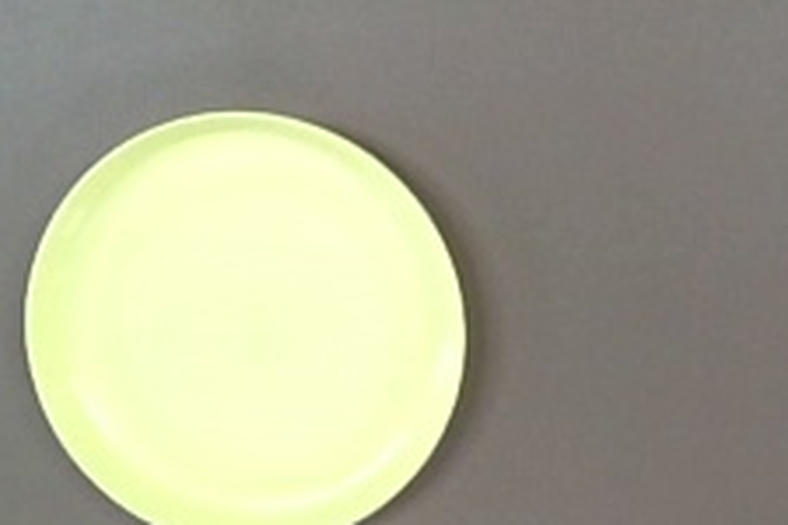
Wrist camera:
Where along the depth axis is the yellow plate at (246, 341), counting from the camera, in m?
0.572 m

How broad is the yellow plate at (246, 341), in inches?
7.2 in

